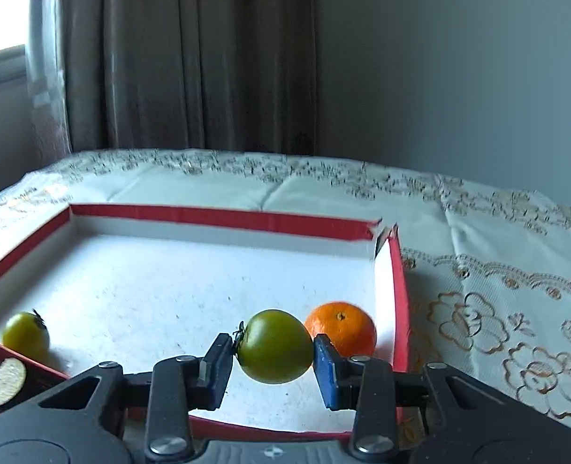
depth check: the red tray @ column 224, row 220 beyond the green tomato @ column 275, row 347? (Y/N) Y
Tell me how far into the scene the surface at column 273, row 332 sits, measured from the camera. The camera is 12.6 cm from the surface at column 273, row 332.
Compute the depth of the surface at column 358, row 109 in camera coordinates. I'd say 112.2 cm.
Give the 3D distance separating the surface at column 273, row 332 and the red tray @ column 224, row 220. I get 19.2 cm.
How far apart, point to point, are the green tomato @ column 275, row 347 and the surface at column 233, row 316? About 11.7 cm apart.
